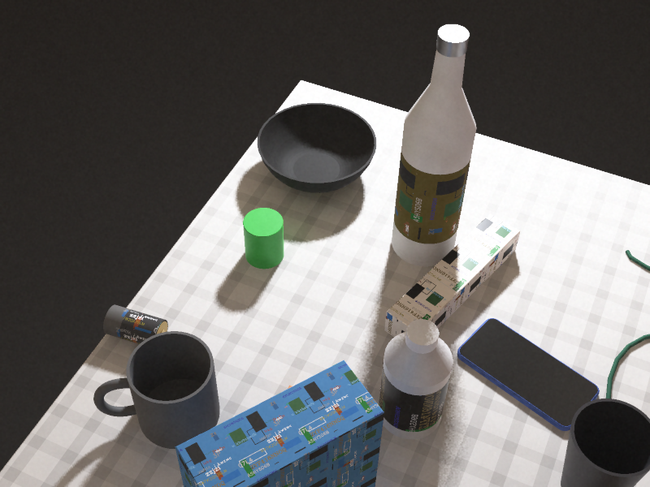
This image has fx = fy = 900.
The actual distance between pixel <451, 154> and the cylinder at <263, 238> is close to 233 mm.
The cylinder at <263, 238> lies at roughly 1017 mm from the camera.
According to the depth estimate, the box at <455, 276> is 1009 mm from the camera.
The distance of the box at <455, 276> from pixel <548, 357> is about 133 mm.
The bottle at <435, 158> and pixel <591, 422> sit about 303 mm from each other.
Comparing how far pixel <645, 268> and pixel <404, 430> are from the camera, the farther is pixel <645, 268>.
